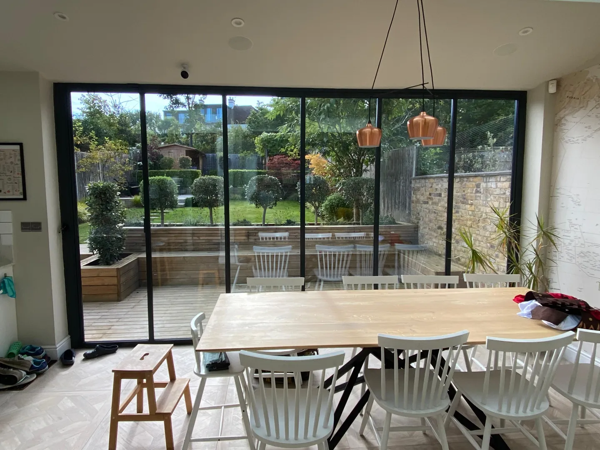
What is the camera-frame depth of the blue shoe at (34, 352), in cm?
302.5
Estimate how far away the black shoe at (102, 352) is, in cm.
324.2
